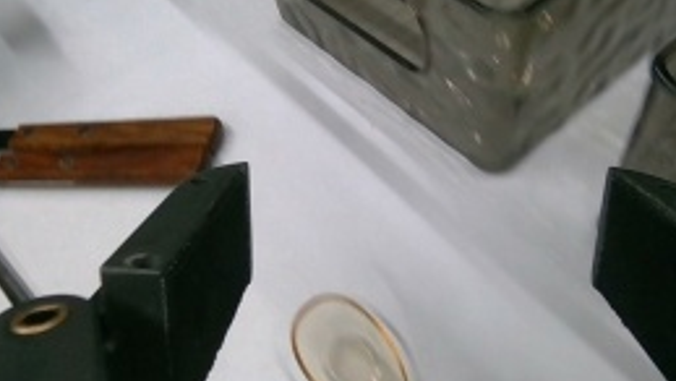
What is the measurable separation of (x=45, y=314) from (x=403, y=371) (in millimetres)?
125

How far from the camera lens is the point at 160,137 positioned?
0.240 metres

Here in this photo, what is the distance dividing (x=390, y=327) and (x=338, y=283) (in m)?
0.024

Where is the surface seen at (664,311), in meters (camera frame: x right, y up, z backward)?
(0.047, -0.018, -0.080)

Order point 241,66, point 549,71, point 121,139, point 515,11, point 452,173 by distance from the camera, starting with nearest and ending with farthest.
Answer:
1. point 515,11
2. point 549,71
3. point 452,173
4. point 121,139
5. point 241,66

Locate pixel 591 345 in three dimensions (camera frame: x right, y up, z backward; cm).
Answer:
(7.7, -4.7, -17.1)

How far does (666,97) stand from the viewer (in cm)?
13.0

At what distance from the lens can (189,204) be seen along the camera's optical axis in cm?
8.5

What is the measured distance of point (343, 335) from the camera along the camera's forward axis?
18.8 centimetres

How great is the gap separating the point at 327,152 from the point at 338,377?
0.295ft

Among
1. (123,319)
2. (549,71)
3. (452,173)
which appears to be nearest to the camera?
(123,319)

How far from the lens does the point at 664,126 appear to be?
0.448ft

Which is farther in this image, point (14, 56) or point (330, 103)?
point (14, 56)

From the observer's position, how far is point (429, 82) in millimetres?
203

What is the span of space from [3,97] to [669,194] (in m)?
0.305

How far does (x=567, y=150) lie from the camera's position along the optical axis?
0.695 feet

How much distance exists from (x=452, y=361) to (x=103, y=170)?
0.514ft

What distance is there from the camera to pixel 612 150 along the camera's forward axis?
0.684ft

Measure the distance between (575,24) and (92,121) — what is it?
0.699 feet

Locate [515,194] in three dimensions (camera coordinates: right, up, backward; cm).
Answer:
(6.5, -0.1, -20.6)

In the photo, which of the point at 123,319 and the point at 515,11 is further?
the point at 515,11

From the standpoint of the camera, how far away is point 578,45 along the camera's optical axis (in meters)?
0.185

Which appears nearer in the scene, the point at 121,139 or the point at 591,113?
the point at 591,113
